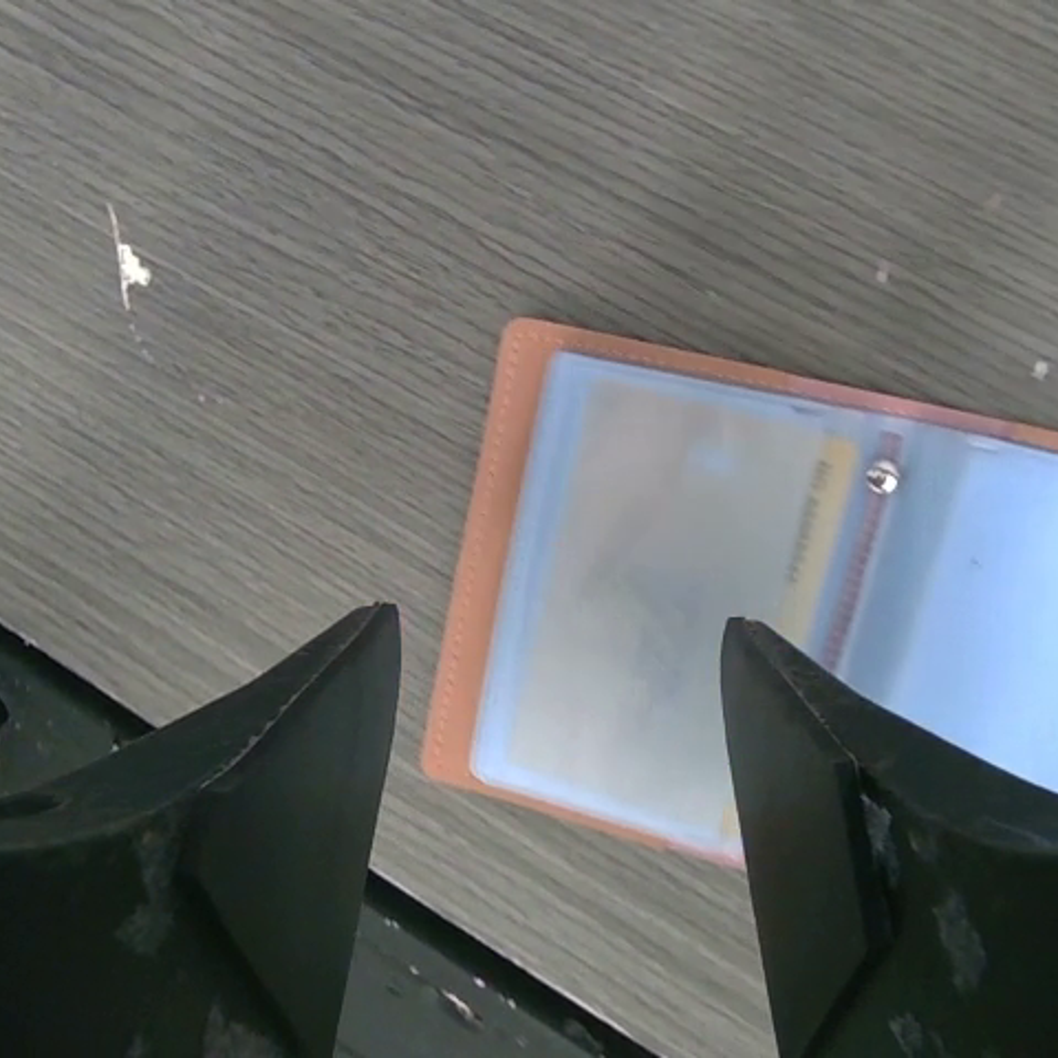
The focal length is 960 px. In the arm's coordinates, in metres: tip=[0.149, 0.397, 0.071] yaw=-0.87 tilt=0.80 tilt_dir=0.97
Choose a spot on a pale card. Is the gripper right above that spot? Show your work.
Pale card: pixel (633, 585)
Going straight down, the gripper lands at: (617, 587)
Offset right in the image ≈ 0.003 m
Offset up in the image ≈ 0.001 m
Image right, in the arm's axes = (cos(yaw), sin(yaw)) = (cos(-0.87), sin(-0.87)) = (0.645, -0.764)
Image up, in the arm's axes = (-sin(yaw), cos(yaw)) = (0.764, 0.645)
Move = offset right * image right + offset up * image up = 0.003 * (0.645, -0.764) + 0.001 * (0.764, 0.645) = (0.003, -0.002) m
Goal = tip + move = (0.149, 0.397) + (0.003, -0.002) = (0.152, 0.395) m
Length of the move = sqrt(0.003^2 + (-0.002)^2) = 0.004 m
Lined up (within 0.02 m)? 0.004 < 0.02, so yes
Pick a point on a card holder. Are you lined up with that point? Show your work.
Card holder: pixel (1041, 640)
Going straight down, the gripper lands at: (617, 587)
Offset right in the image ≈ 0.081 m
Offset up in the image ≈ -0.006 m
Image right, in the arm's axes = (cos(yaw), sin(yaw)) = (cos(-0.87), sin(-0.87)) = (0.645, -0.764)
Image up, in the arm's axes = (-sin(yaw), cos(yaw)) = (0.764, 0.645)
Move = offset right * image right + offset up * image up = 0.081 * (0.645, -0.764) + (-0.006) * (0.764, 0.645) = (0.048, -0.066) m
Goal = tip + move = (0.149, 0.397) + (0.048, -0.066) = (0.197, 0.331) m
Length of the move = sqrt(0.048^2 + (-0.066)^2) = 0.082 m
Lined up (within 0.02 m)? 0.082 >= 0.02, so no
